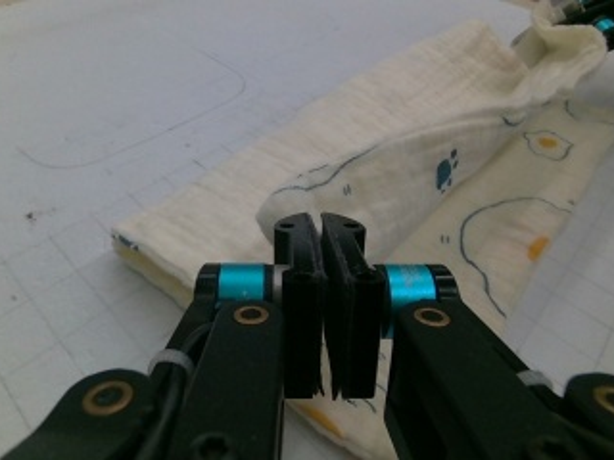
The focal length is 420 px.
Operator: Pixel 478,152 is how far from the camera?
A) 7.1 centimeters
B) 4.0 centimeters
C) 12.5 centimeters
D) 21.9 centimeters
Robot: D)
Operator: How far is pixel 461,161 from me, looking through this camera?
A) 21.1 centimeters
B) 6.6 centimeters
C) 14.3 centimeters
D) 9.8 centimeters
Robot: A)
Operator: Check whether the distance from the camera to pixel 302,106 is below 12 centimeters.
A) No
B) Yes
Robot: A)
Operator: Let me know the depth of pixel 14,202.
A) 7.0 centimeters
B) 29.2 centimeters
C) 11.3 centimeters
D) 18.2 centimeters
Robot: D)
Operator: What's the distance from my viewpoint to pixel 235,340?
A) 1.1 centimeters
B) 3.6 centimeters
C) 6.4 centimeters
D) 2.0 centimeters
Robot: C)
